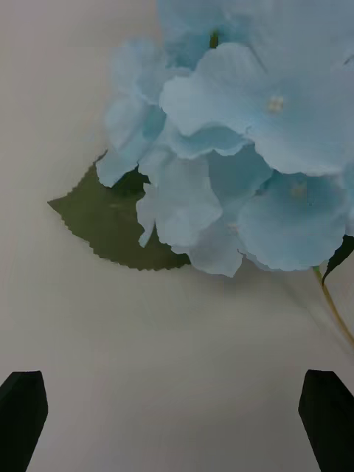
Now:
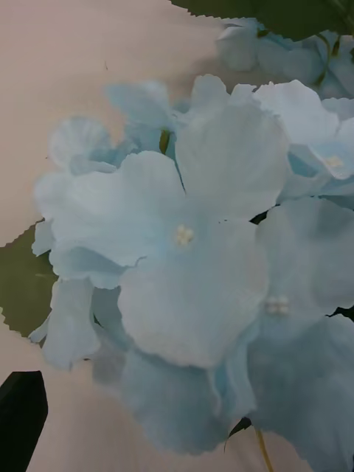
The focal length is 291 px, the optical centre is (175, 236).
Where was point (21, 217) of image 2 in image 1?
[77, 162]
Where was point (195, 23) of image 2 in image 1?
out of view
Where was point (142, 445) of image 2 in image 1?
[231, 325]
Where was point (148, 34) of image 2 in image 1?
out of view
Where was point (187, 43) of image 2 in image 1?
out of view
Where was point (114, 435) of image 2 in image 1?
[206, 322]
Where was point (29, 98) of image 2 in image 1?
[47, 46]
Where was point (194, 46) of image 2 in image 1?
out of view
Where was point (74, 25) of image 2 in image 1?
out of view
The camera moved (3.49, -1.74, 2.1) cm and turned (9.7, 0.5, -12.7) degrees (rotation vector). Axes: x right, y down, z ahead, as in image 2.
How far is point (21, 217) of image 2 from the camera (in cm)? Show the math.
Same point in image 1: (77, 162)
Lens distortion: small
With the camera's turn undone = (77, 162) rotated by (-9.7, -0.5, 12.7) degrees = (90, 193)
Shift in x = 90 - 21 = 69 px
Pixels from centre = 90 - 175 = -85 px
Depth = (focal length * move right - pixels from centre * move ahead) / shift = (291 * 3.49 - (-85) * 2.1) / 69 = (1015.59 - (-178.5)) / 69 = 1194.09 / 69 = 17.3 cm
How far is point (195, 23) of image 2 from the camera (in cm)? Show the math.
Same point in image 1: out of view, so can't triangulate
Depth by eye: about 20.9 cm
